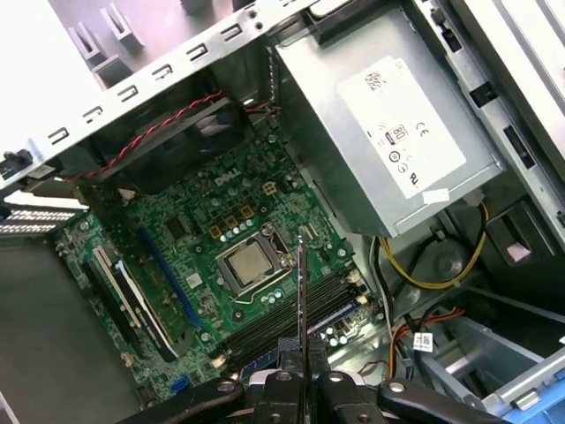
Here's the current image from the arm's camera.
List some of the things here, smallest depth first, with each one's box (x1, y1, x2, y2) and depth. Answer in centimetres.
red twisted cable: [64, 90, 224, 181], 19.7 cm
black cooling fan: [101, 98, 245, 194], 23.7 cm
yellow cable: [379, 202, 490, 290], 30.8 cm
green expansion card: [54, 130, 369, 404], 34.2 cm

